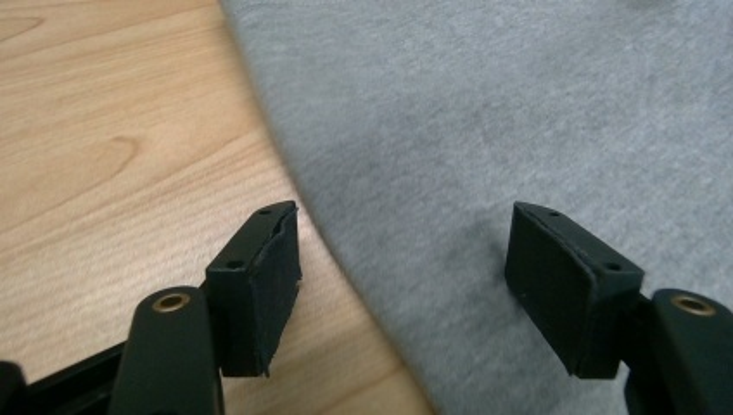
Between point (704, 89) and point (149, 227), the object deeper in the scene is point (704, 89).
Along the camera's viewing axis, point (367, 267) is 9.5 cm out.
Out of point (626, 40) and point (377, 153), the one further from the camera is point (626, 40).
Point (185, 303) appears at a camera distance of 6.3 cm.
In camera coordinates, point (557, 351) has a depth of 7.3 cm.
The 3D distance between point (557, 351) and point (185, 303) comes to 7.0 cm.
